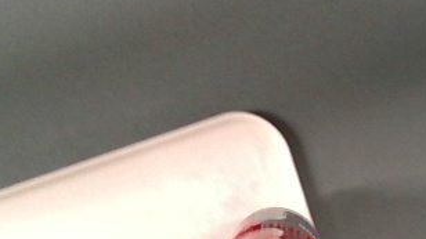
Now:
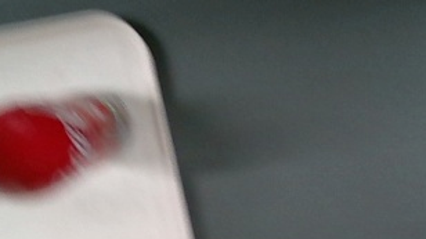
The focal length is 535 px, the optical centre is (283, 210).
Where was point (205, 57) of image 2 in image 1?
[341, 140]
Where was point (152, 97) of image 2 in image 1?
[290, 188]
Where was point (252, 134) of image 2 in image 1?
[398, 213]
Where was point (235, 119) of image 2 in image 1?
[379, 200]
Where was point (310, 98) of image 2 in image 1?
out of view
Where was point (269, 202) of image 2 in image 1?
out of view
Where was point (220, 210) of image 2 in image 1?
out of view
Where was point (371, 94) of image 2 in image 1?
out of view
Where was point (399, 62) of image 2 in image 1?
out of view
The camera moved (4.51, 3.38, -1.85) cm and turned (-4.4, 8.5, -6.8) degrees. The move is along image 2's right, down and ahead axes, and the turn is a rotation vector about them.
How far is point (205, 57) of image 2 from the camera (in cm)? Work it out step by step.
Same point in image 1: (341, 140)
Lens distortion: small
With the camera's turn undone = (341, 140) rotated by (4.4, -8.5, 6.8) degrees = (272, 101)
Parallax in x = 272 - 205 = 67 px
Pixels from centre = 272 - 283 = -11 px
Depth = (focal length * move right - pixels from centre * move ahead) / parallax = (535 * 4.51 - (-11) * (-1.85)) / 67 = (2412.85 - 20.35) / 67 = 2392.5 / 67 = 35.7 cm
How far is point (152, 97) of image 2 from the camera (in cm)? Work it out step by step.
Same point in image 1: (290, 188)
Lens distortion: small
With the camera's turn undone = (290, 188) rotated by (4.4, -8.5, 6.8) degrees = (215, 143)
Parallax in x = 215 - 152 = 63 px
Pixels from centre = 215 - 283 = -68 px
Depth = (focal length * move right - pixels from centre * move ahead) / parallax = (535 * 4.51 - (-68) * (-1.85)) / 63 = (2412.85 - 125.8) / 63 = 2287.05 / 63 = 36.3 cm
